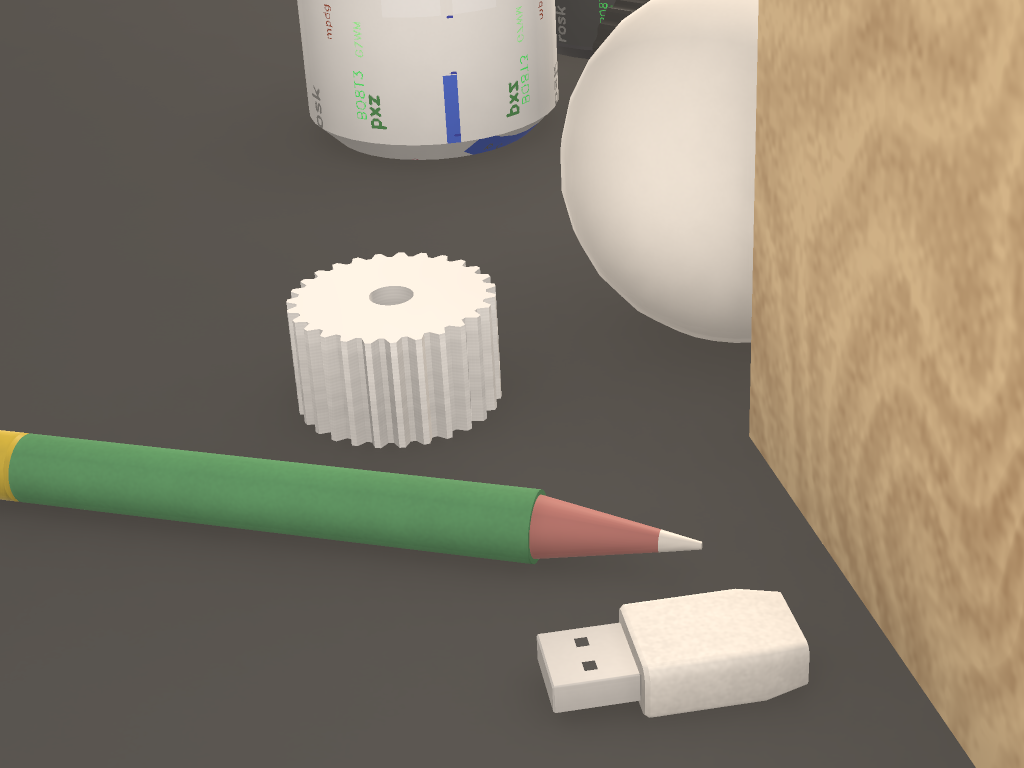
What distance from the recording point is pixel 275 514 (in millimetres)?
264

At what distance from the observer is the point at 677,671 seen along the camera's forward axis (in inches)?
8.79

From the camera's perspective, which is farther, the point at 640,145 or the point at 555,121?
the point at 555,121

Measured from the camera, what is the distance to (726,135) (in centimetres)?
28.0

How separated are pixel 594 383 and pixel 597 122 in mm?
48

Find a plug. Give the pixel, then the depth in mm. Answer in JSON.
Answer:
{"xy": [679, 655], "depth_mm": 225}

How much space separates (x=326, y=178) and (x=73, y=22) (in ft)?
0.56

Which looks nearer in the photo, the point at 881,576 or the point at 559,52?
the point at 881,576

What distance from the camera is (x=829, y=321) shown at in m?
0.24

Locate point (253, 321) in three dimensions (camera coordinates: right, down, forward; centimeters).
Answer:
(-5.1, -1.2, 33.9)

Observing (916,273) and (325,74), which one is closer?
(916,273)

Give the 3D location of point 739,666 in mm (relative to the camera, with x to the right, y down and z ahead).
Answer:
(30, 37, 224)

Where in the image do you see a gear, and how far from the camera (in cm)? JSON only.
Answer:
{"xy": [395, 349], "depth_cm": 28.4}

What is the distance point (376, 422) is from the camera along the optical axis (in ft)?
0.95

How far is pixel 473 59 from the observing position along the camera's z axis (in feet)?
1.30

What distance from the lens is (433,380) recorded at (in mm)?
290

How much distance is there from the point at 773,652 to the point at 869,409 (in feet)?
0.12

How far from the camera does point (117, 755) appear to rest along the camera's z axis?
22.6cm

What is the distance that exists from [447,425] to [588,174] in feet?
0.16
